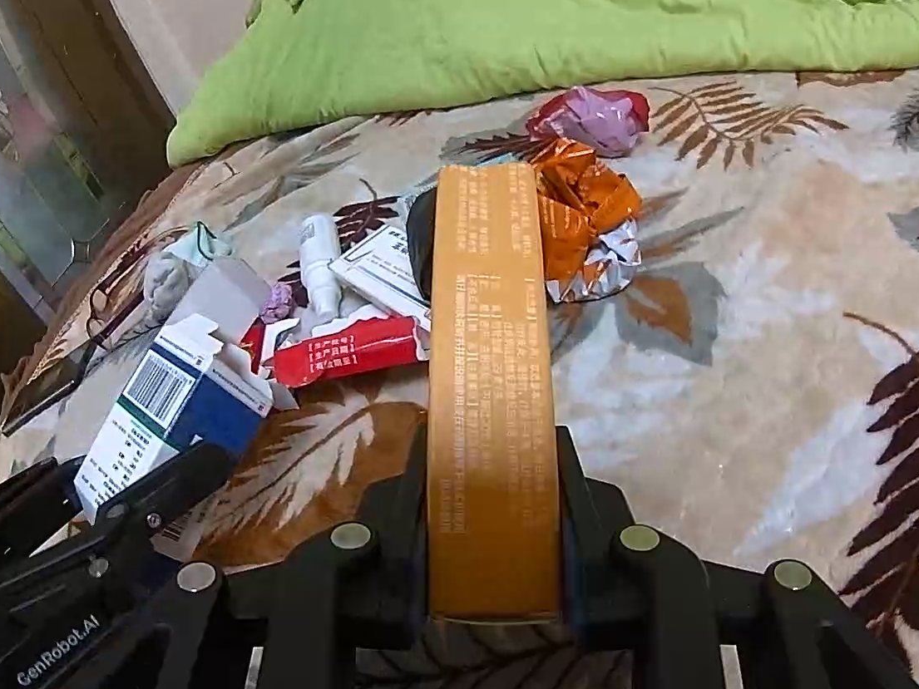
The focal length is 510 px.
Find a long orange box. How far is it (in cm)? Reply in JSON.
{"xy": [487, 364], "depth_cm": 10.0}
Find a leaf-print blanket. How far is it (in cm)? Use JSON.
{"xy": [829, 315], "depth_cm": 19.1}
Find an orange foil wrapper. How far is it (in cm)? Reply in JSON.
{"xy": [584, 215], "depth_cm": 23.0}
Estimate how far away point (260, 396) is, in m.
0.178
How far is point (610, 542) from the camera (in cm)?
7.8
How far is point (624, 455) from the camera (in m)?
0.182
